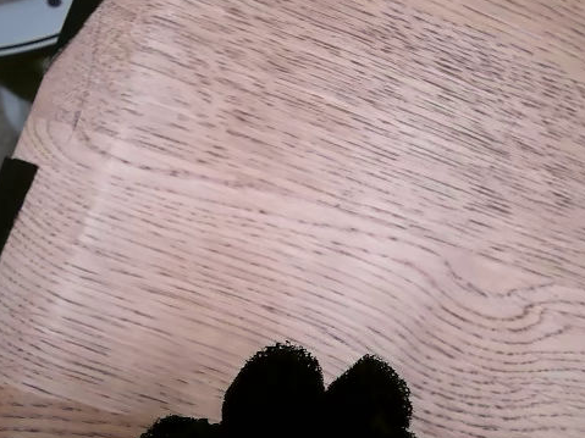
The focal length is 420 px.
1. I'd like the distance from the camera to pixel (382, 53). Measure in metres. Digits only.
0.139
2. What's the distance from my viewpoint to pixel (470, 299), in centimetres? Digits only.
13.8
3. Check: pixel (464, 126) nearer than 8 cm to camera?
No.
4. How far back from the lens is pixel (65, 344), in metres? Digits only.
0.118
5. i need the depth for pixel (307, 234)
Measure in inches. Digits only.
5.1
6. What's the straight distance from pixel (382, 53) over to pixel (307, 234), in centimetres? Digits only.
6.5
